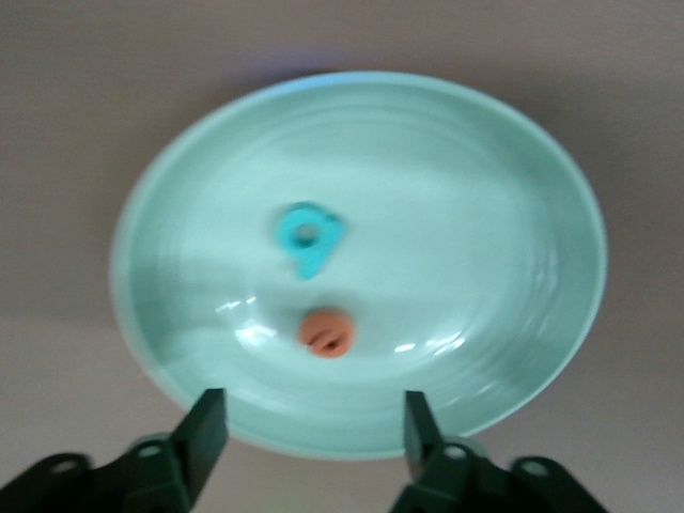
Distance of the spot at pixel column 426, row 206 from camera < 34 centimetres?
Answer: Yes
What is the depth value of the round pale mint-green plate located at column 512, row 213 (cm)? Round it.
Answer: About 17 centimetres
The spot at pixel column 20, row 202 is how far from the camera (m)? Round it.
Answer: About 0.17 metres
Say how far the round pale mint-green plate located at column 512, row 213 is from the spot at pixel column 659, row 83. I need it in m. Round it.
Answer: About 0.07 metres
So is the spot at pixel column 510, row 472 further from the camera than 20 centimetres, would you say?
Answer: No
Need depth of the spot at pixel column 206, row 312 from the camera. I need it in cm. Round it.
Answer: About 20 centimetres
